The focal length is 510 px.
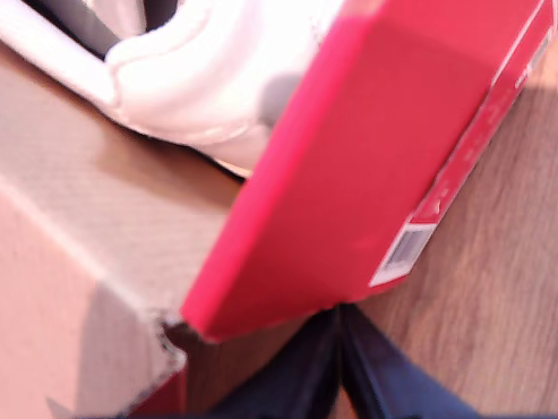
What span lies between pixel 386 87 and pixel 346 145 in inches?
0.44

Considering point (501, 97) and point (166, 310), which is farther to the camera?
point (501, 97)

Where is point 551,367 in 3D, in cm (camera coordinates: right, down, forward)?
(8.3, 4.8, 15.0)

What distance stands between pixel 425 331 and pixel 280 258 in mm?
103

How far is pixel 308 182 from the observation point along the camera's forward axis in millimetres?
79

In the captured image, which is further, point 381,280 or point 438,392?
point 381,280

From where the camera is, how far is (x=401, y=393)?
0.275ft

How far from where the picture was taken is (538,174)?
154 mm

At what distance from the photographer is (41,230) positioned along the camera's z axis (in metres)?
0.093

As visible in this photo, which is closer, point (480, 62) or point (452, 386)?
point (480, 62)

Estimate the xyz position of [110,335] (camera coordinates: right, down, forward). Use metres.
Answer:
(-0.028, 0.021, 0.089)

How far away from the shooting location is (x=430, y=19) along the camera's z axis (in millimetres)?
79

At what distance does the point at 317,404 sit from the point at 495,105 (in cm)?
9.0

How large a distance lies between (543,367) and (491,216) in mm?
49

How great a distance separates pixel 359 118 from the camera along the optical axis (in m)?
0.079

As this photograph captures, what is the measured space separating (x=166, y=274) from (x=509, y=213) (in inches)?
4.49

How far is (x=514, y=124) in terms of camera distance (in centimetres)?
15.9

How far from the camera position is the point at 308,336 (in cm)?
10.8

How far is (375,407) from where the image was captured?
0.269ft

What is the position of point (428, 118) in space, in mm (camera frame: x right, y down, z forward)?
(30, -18, 100)
